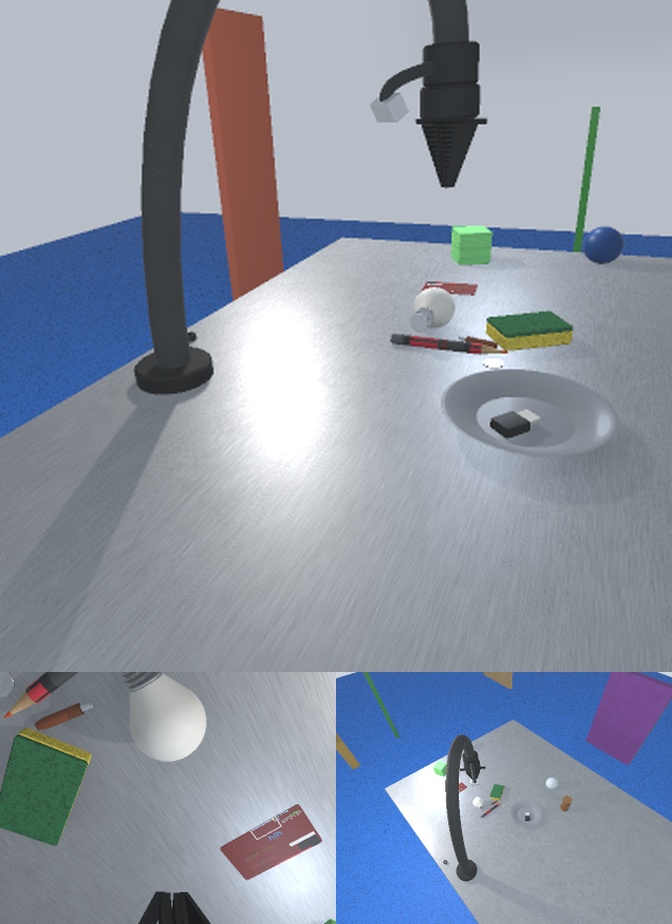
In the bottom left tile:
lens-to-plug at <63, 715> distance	26.5 centimetres
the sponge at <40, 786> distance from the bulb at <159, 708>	12.3 centimetres
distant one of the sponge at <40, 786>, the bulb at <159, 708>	the sponge
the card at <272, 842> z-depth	34.2 centimetres
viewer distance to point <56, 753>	26.4 centimetres
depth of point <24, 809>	28.8 centimetres
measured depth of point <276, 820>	33.0 centimetres
